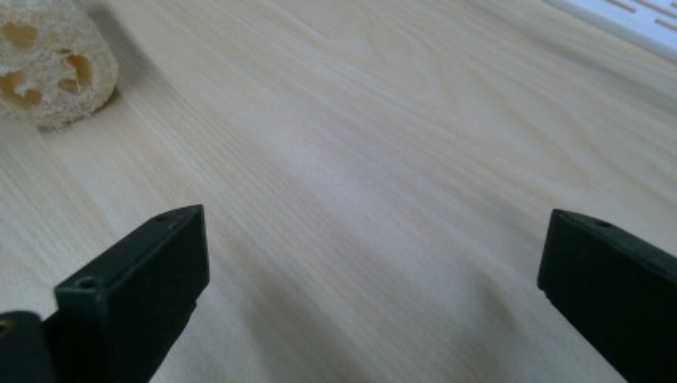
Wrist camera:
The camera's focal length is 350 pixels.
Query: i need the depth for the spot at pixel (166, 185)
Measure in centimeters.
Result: 13.1 cm.
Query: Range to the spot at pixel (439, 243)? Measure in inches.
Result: 4.7 in.
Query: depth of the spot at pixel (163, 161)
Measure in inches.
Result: 5.3 in.
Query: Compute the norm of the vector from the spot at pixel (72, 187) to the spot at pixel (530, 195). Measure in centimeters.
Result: 17.2 cm.
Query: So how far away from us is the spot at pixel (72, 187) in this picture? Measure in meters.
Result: 0.131 m.
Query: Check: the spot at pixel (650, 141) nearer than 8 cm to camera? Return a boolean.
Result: False
